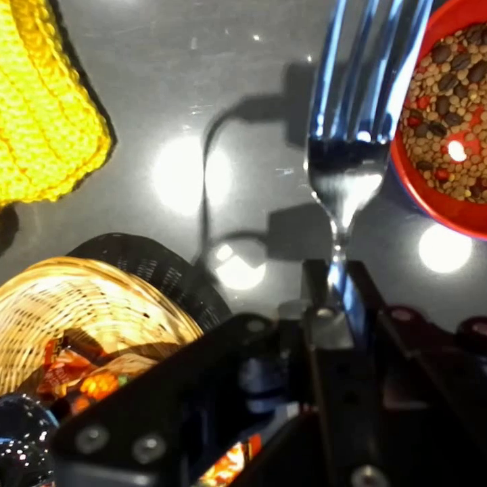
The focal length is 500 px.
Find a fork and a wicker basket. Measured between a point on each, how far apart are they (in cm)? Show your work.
Fork: pixel (348, 144), depth ≈ 14.9 cm
Wicker basket: pixel (72, 293), depth ≈ 29.9 cm
Gap across the image ≈ 14.8 cm
Depth gap = 29.9 − 14.9 = 15.0 cm
Straight-line distance = √(gap across the image² + depth gap²) = √(14.8² + 15.0²) = 21.1 cm
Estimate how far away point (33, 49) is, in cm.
28.1
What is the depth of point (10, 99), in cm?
29.6
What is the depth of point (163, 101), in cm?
31.7
